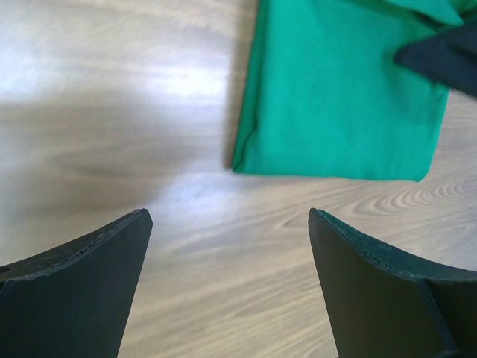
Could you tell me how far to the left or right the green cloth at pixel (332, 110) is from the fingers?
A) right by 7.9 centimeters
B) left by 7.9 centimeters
A
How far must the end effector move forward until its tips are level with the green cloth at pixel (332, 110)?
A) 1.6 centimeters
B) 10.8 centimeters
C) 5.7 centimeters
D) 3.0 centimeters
B
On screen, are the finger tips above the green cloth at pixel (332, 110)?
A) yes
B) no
B
